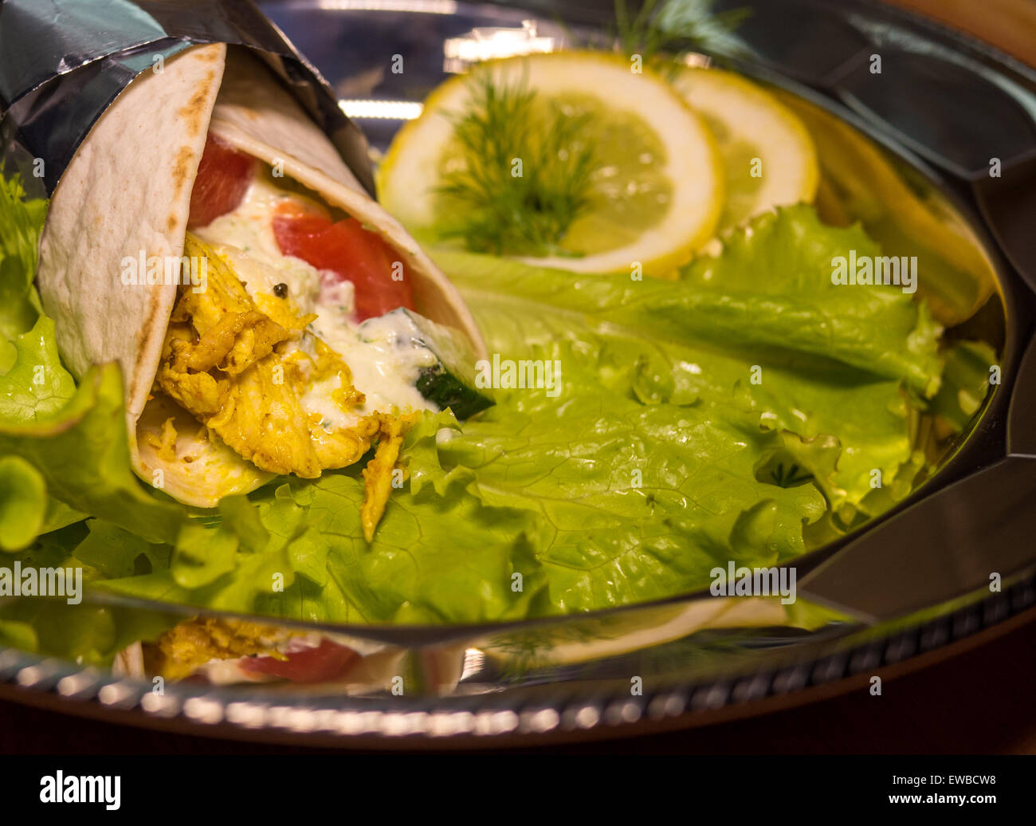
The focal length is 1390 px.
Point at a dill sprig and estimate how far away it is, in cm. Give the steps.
Position in the image: (515, 170)
Endpoints: (508, 253), (523, 79)
Size in the image = √((523 - 508)² + (253 - 79)²) = 175 px
Physical size ≈ 3.7 cm
Distance = focal length · physical size / size in the image = 1390 · 3.7 / 175 = 29.4 cm
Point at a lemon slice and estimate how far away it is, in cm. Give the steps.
Position in the image: (624, 175)
Endpoints: (400, 135), (720, 182)
Size in the image = √((720 - 400)² + (182 - 135)²) = 323 px
Physical size ≈ 6.8 cm
Distance = focal length · physical size / size in the image = 1390 · 6.8 / 323 = 29.3 cm
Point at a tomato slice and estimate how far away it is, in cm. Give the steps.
Position in the image: (346, 257)
Endpoints: (276, 210), (414, 308)
Size in the image = √((414 - 276)² + (308 - 210)²) = 169 px
Physical size ≈ 2.8 cm
Distance = focal length · physical size / size in the image = 1390 · 2.8 / 169 = 23.0 cm
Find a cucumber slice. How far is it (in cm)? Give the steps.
Position in the image: (445, 365)
Endpoints: (402, 307), (475, 414)
Size in the image = √((475 - 402)² + (414 - 307)²) = 130 px
Physical size ≈ 2.1 cm
Distance = focal length · physical size / size in the image = 1390 · 2.1 / 130 = 22.5 cm
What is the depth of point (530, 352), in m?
0.257
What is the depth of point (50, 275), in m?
0.225
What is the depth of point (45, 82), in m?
0.222
